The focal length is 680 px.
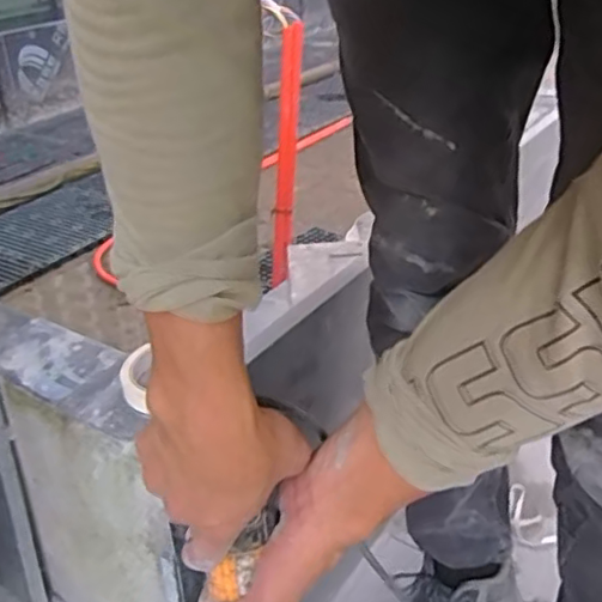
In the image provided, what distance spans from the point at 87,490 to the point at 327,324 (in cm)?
27.8

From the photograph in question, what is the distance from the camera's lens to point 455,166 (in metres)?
0.500

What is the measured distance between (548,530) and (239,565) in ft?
1.850

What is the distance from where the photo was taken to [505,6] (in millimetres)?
480

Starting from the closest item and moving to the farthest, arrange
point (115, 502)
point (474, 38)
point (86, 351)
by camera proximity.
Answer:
point (474, 38)
point (115, 502)
point (86, 351)

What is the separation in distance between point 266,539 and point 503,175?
1.026 ft

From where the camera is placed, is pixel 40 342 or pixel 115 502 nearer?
pixel 115 502

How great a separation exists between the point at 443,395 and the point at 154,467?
6.91 inches

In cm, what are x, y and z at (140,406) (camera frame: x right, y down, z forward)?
(-14.4, 9.4, 60.2)

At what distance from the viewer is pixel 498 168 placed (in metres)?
0.514

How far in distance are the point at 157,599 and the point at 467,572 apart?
11.91 inches

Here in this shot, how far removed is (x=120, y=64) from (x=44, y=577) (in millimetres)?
698

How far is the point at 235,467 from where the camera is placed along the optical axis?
36.7 centimetres

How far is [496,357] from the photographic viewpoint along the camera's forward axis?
34.4 cm

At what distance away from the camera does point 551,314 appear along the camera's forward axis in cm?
32.2

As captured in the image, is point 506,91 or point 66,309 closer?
point 506,91

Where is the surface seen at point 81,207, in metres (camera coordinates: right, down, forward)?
(-0.850, -0.363, 2.567)

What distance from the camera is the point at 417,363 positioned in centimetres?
38.6

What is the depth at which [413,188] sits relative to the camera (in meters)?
0.505

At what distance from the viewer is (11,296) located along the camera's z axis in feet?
6.478

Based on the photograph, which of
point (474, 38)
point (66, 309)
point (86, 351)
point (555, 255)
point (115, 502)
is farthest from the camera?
point (66, 309)

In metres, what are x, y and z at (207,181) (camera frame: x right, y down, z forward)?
(-0.043, -0.054, 0.305)
